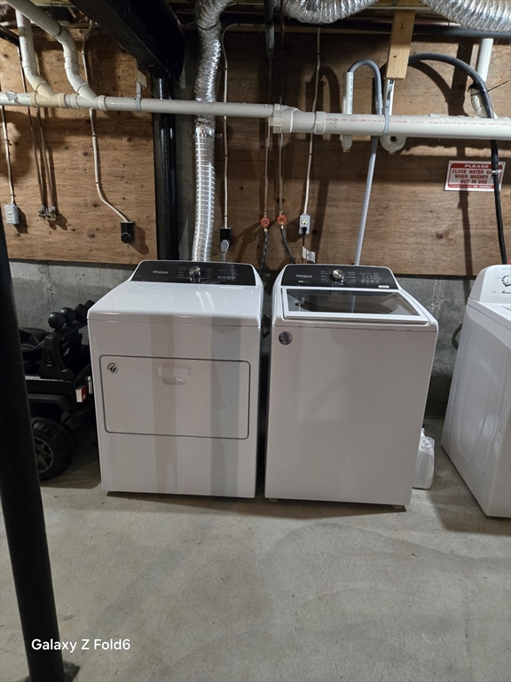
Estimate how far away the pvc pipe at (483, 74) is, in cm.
213.5
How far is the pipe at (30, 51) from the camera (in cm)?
214.6
